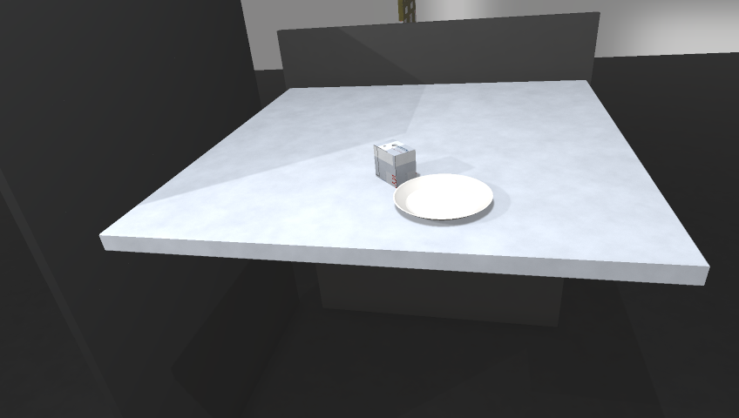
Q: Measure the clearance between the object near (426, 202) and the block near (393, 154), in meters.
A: 0.013
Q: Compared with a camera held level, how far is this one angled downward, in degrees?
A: 29
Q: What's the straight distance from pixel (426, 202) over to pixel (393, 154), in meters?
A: 0.092
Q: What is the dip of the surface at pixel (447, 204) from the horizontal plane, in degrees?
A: 0
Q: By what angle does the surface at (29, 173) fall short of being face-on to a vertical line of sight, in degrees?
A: 90
